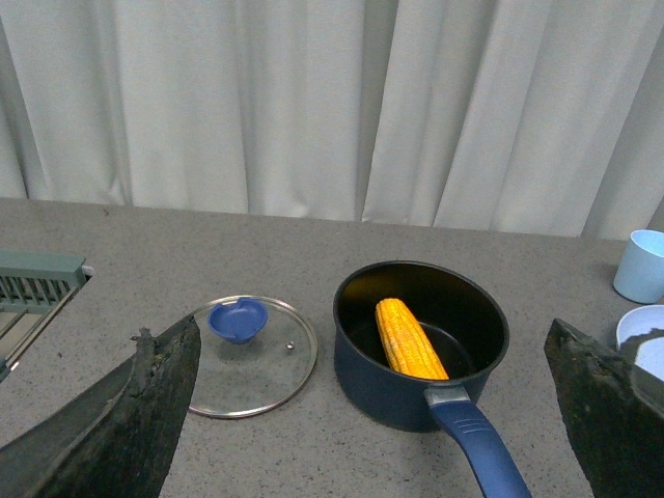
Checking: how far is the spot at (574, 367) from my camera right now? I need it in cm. I'd estimate 8.7 cm.
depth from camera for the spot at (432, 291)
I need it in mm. Its depth is about 478 mm.
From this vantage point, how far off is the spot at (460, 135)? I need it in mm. The camera is 637 mm from the spot at (460, 135).
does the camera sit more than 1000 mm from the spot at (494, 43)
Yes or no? No
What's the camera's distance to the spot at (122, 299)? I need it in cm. That's 52.6 cm.
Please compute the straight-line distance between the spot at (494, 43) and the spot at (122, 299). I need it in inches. It comes to 23.1 in.
